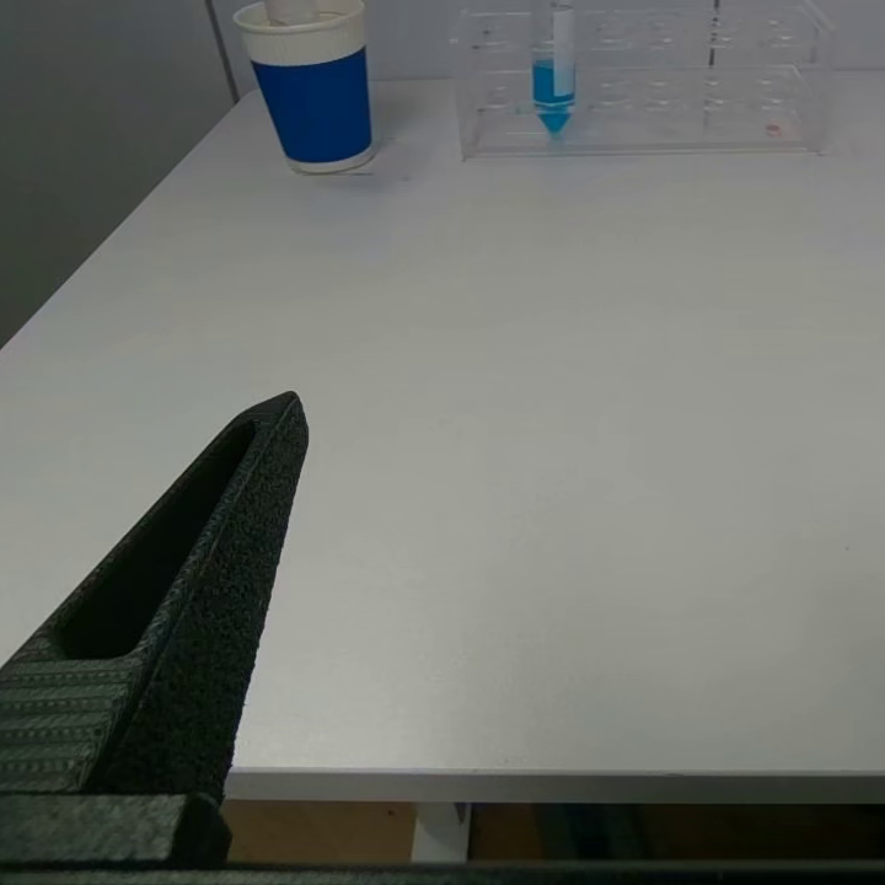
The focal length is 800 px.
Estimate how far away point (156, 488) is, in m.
0.299
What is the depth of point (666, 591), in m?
0.255
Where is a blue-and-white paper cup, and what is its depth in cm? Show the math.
Position in the image: (311, 57)
Edges: (261, 89), (368, 83)
Size in the image = √((368 − 261)² + (89 − 83)²) = 107 px
Physical size ≈ 6.5 cm
Distance = focal length × physical size ÷ size in the image = 800 × 6.5 ÷ 107 = 48.6 cm
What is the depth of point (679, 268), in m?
0.409
